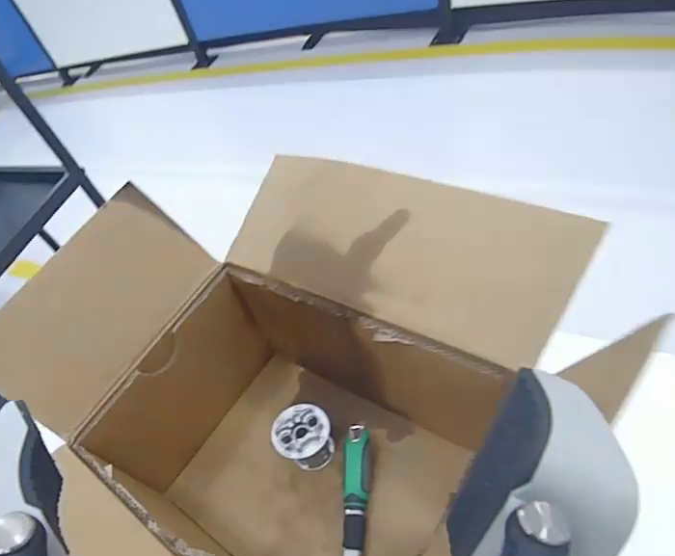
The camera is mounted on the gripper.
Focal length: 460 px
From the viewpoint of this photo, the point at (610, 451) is 8.0 cm away.
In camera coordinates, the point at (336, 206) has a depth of 42.7 cm.
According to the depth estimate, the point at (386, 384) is 44.2 cm from the camera.
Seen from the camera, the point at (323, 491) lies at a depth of 43.8 cm.
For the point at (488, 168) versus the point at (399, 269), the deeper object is the point at (488, 168).
